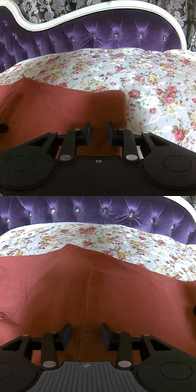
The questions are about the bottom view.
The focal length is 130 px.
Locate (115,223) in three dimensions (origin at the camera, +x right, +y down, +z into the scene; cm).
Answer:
(7.0, -26.1, 42.0)

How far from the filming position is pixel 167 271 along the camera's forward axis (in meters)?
0.270

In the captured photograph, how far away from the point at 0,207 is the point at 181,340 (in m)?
0.666

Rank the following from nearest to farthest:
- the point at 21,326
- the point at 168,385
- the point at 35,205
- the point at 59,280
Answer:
the point at 168,385 → the point at 21,326 → the point at 59,280 → the point at 35,205

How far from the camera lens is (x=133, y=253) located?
0.297 metres

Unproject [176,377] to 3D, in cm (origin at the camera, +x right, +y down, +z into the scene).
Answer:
(4.0, 4.0, 4.4)

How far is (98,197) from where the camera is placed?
359 millimetres

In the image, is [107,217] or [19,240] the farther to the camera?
[107,217]

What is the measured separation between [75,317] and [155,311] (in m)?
0.121

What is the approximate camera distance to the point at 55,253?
240 millimetres

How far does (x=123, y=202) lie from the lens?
365mm

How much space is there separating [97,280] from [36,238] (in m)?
0.257

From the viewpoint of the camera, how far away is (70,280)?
19.8 cm

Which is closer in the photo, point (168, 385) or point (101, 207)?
point (168, 385)

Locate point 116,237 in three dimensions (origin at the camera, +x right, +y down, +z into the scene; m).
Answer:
(0.056, -0.167, 0.347)

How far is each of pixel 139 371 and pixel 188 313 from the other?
0.630ft

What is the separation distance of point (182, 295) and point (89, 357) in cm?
20.9

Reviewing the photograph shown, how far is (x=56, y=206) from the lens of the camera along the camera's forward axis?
376 millimetres

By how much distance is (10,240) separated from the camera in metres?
0.318

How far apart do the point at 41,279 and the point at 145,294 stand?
0.173m

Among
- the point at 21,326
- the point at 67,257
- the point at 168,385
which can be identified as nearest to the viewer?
the point at 168,385

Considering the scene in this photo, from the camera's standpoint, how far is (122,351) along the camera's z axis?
0.240 ft

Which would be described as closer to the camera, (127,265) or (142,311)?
(142,311)
